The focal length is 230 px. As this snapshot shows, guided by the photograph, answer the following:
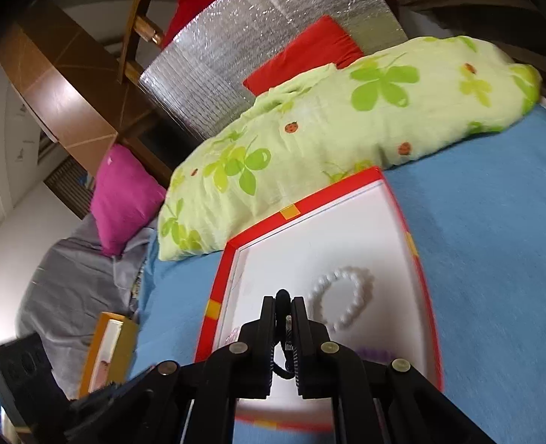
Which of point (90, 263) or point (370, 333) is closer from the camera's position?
point (370, 333)

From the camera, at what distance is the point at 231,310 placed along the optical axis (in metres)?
0.304

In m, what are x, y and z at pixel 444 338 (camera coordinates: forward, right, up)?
(0.123, 0.130, -0.086)

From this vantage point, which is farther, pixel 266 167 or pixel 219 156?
pixel 219 156

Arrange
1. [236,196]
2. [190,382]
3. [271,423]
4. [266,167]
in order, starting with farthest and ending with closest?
[236,196] > [266,167] > [271,423] > [190,382]

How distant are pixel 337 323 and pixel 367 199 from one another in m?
0.154

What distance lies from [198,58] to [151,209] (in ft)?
2.016

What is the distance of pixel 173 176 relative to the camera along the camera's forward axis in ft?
1.845

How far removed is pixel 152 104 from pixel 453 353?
122.5 centimetres

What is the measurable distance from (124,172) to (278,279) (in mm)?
773

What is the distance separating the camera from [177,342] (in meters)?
0.346

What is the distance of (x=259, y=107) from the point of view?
631 mm

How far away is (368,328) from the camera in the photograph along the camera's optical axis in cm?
16.9

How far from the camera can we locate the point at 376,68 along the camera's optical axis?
23.4 cm

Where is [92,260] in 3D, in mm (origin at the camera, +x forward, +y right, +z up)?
(692, -709, -129)

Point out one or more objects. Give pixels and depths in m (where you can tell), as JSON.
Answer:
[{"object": "yellow box", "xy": [107, 349], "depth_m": 0.490}, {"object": "magenta cushion", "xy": [124, 195], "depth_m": 0.721}, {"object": "white bead bracelet", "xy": [346, 297]}]

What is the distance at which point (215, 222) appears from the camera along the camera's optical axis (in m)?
0.386

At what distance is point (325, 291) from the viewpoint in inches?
8.79
